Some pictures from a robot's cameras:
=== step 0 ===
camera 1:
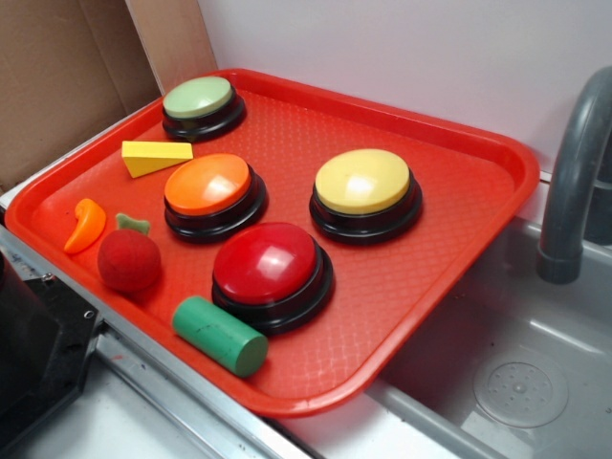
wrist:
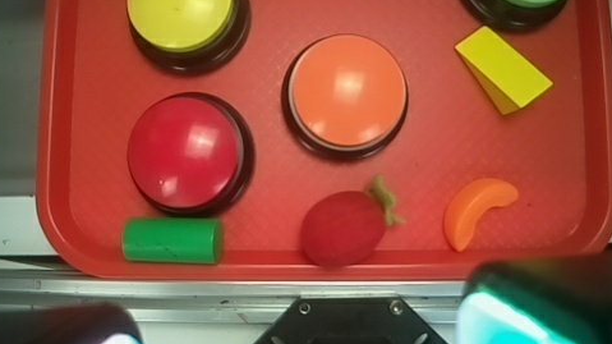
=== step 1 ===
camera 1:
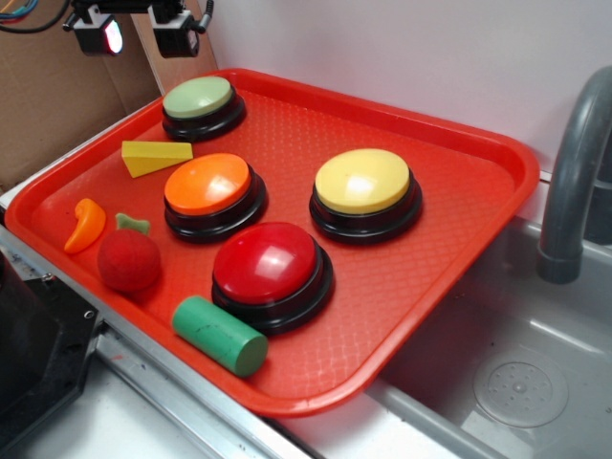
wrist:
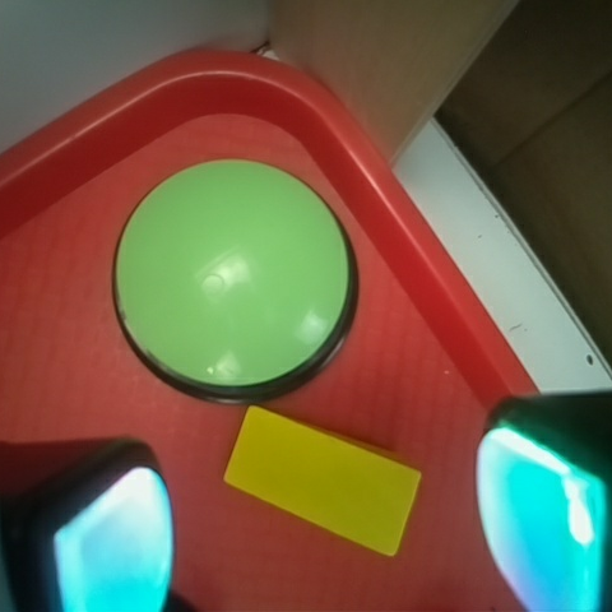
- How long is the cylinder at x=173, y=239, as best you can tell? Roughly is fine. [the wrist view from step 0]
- 6 cm.
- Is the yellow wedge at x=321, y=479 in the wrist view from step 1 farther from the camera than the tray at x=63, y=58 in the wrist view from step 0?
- No.
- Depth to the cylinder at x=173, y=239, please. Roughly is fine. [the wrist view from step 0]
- 26 cm.
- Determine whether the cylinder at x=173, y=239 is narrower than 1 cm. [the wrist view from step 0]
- No.
